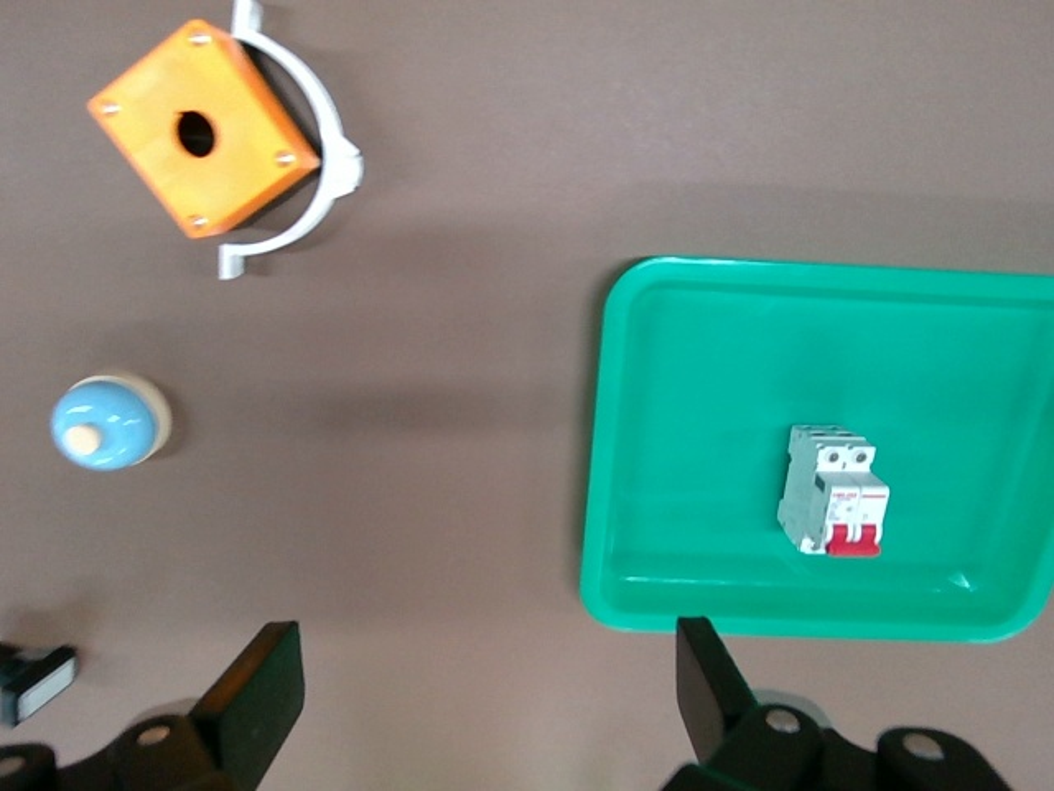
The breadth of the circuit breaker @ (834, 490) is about 66 millimeters.
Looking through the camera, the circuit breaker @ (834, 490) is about 380 millimeters away.
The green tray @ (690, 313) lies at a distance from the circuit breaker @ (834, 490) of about 138 millimeters.
